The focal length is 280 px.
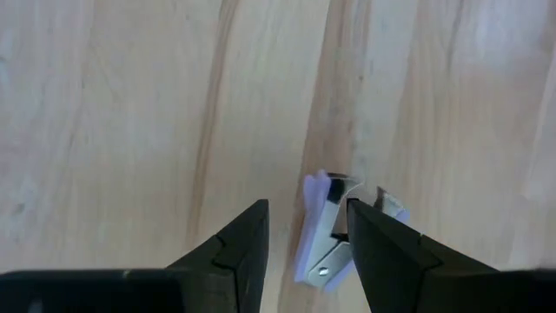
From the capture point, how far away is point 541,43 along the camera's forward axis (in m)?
0.163

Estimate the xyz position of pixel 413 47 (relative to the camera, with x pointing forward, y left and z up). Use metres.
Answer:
(0.142, -0.068, 0.057)

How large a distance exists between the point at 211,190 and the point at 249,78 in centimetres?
5.2

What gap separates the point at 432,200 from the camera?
152mm

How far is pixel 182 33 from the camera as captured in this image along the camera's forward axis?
116mm

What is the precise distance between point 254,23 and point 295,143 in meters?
0.055

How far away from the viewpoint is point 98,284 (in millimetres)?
36

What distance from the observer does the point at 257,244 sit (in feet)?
0.260

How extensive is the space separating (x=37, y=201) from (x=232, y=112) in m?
0.083

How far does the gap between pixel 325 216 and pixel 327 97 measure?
55 millimetres

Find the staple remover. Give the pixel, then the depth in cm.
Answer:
[323, 234], 12.5 cm

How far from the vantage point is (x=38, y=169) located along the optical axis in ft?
0.350

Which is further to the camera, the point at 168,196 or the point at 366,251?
the point at 168,196

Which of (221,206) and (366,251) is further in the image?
(221,206)

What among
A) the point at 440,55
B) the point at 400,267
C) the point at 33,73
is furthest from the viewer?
the point at 440,55

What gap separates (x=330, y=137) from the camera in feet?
0.443

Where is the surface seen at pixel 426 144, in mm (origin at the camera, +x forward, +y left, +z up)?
(149, -77, 8)

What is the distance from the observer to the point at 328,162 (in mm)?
136
